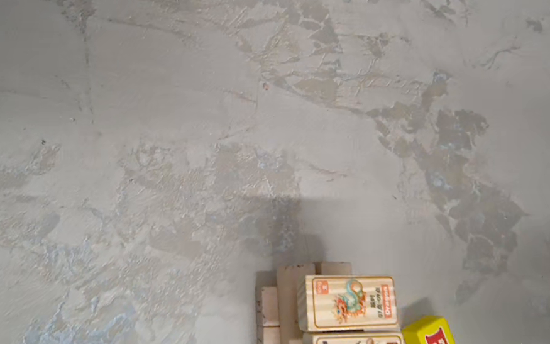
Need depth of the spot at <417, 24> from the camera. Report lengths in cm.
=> 43.9 centimeters
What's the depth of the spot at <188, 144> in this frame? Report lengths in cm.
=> 32.4 centimeters
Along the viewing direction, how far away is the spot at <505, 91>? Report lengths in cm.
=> 45.9 centimeters
